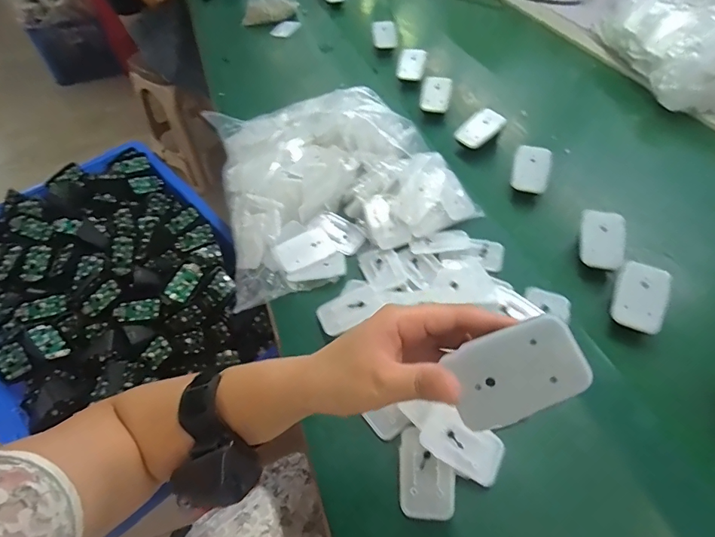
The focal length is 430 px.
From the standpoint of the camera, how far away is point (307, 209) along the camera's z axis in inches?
21.40

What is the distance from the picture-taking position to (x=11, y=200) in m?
0.745

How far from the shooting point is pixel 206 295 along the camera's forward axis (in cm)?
66.3

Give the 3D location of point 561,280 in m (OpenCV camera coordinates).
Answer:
(0.228, 0.013, 0.482)

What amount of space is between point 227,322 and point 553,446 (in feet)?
1.523

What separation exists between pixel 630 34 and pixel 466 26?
2.535ft

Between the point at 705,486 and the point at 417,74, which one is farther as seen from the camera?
the point at 417,74

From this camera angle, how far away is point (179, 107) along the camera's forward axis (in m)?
1.451

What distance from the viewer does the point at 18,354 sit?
1.971 ft

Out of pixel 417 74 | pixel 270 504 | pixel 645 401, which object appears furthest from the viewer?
pixel 417 74

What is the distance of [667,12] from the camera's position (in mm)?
637

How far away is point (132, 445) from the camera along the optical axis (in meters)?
0.326

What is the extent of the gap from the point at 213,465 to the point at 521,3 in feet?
3.451

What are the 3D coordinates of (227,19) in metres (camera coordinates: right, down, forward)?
(-0.276, -0.530, 0.922)

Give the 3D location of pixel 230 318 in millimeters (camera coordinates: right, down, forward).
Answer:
(-192, 76, 656)

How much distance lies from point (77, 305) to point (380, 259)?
1.516 ft

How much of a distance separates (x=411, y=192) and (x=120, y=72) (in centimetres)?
193.6

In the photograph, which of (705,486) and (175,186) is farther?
(175,186)

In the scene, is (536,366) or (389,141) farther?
(389,141)

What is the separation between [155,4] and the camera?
43.34 inches

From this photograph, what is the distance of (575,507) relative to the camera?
0.372 metres

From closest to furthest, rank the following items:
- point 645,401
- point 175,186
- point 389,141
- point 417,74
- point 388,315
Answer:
1. point 388,315
2. point 645,401
3. point 389,141
4. point 417,74
5. point 175,186

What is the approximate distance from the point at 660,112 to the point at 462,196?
0.381 m
